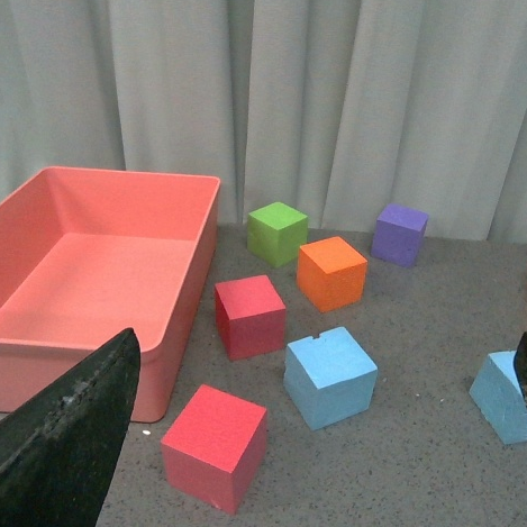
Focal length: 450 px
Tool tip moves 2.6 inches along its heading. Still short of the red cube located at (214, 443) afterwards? Yes
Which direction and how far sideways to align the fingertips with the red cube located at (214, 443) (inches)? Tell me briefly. Estimate: 2.3 inches left.
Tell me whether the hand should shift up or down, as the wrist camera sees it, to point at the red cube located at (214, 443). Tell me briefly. Shift down.
